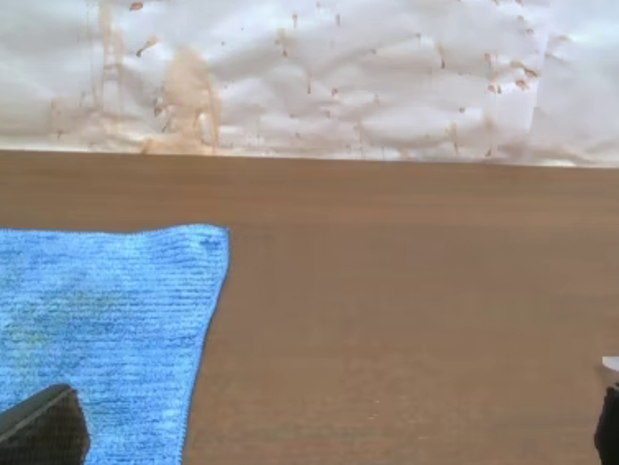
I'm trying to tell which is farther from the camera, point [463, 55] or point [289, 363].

point [463, 55]

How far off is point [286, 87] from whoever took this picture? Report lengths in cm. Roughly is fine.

approximately 60 centimetres

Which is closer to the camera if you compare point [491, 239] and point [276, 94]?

point [491, 239]

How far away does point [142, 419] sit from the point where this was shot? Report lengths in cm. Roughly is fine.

approximately 30 centimetres

